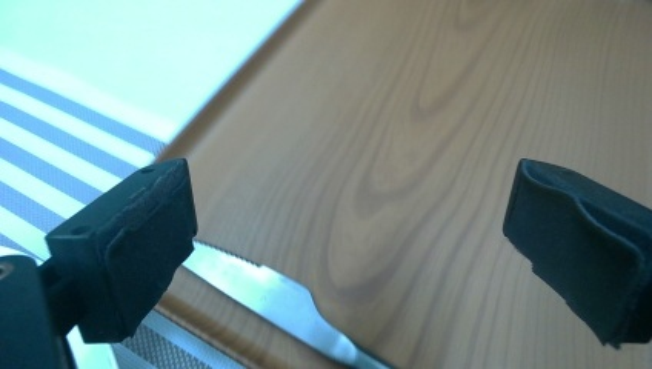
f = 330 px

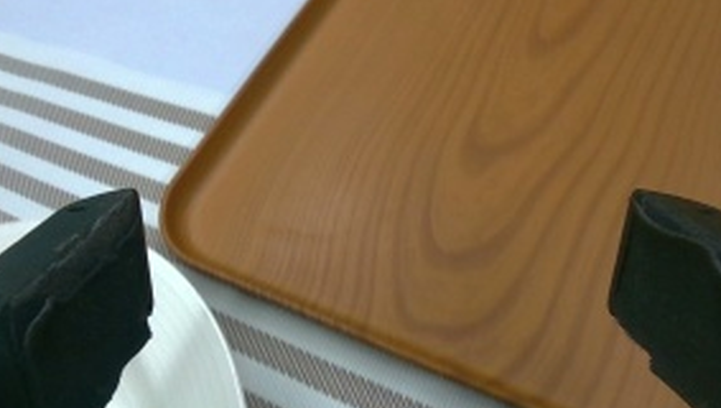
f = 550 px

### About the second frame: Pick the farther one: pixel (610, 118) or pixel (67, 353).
pixel (610, 118)

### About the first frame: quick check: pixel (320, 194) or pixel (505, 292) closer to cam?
pixel (505, 292)

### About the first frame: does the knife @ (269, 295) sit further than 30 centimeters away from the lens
nope

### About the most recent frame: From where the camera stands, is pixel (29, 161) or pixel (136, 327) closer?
pixel (136, 327)

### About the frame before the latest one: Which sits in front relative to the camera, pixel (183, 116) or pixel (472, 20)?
pixel (183, 116)

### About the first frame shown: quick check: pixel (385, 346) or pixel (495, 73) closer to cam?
pixel (385, 346)

